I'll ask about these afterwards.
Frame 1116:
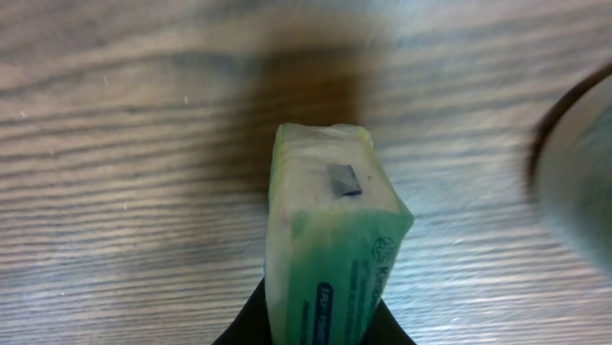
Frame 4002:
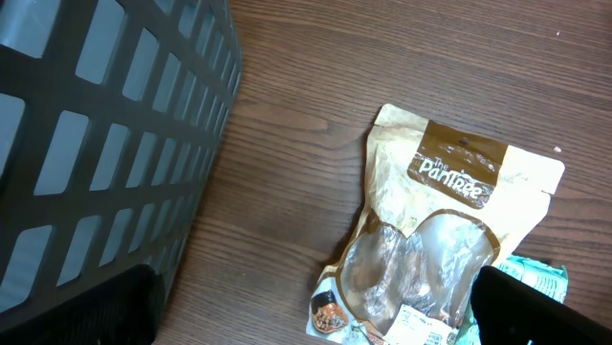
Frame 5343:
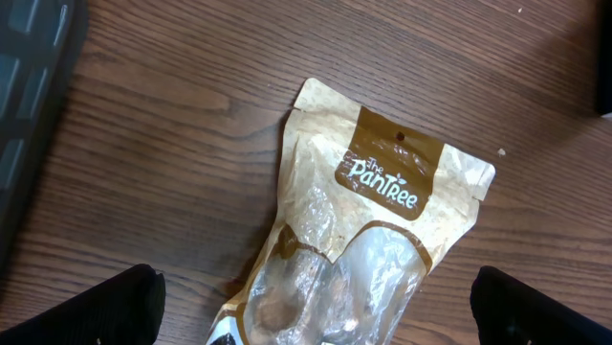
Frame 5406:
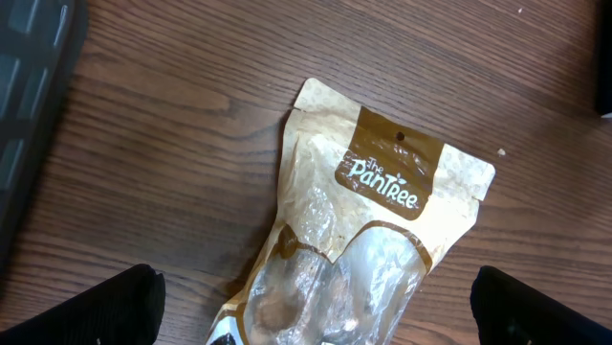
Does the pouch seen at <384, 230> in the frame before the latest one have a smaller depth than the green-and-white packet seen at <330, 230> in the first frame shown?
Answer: no
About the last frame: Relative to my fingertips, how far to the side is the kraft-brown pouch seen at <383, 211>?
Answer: 5.3 centimetres to the right
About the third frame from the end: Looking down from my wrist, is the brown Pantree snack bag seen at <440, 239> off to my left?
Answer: no
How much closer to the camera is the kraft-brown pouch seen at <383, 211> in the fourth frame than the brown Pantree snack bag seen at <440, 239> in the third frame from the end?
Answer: 4.9 centimetres
